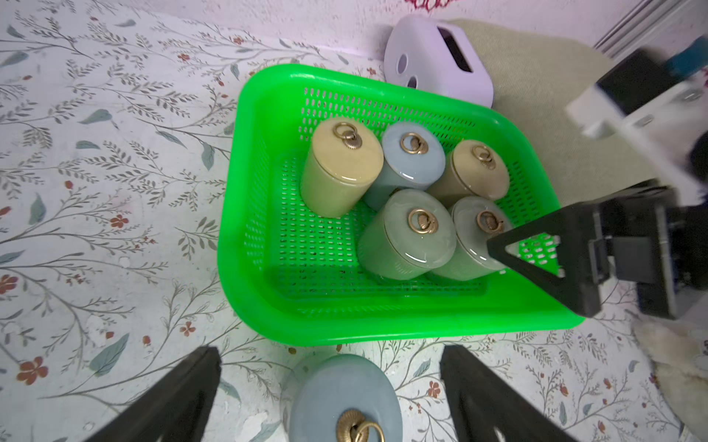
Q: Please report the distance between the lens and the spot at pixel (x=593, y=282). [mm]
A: Estimated at 151 millimeters.
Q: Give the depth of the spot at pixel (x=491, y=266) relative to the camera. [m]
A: Close to 0.246 meters.
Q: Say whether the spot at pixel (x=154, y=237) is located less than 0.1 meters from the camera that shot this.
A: no
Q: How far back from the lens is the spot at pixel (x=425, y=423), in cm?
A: The spot at pixel (x=425, y=423) sits about 25.5 centimeters away.
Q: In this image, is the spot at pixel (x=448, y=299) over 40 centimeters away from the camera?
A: no
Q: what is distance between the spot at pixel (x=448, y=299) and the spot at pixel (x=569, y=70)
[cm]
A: I get 36.5 centimeters.
